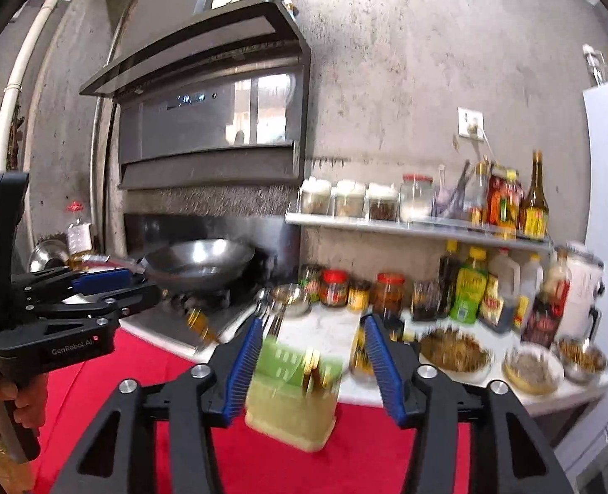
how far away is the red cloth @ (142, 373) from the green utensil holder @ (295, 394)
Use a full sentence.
The Euclidean distance from the green utensil holder @ (295, 394) to the red cloth @ (142, 373) measures 0.364 m.
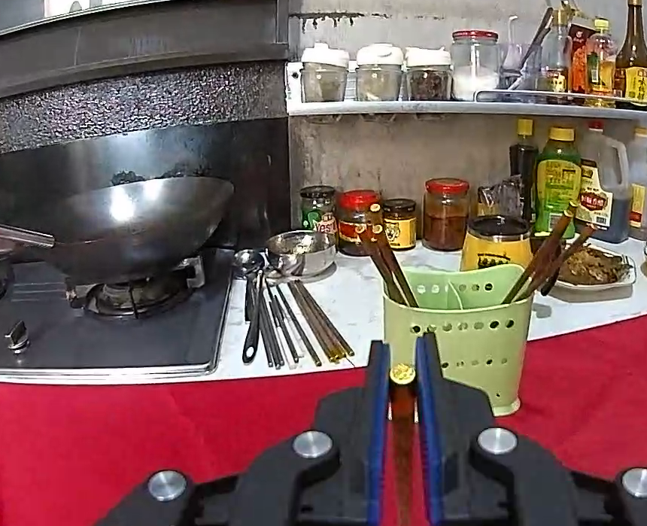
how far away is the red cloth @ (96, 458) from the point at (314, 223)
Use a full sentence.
The Euclidean distance from the point at (314, 223) to the red cloth @ (96, 458) measures 0.573 m.
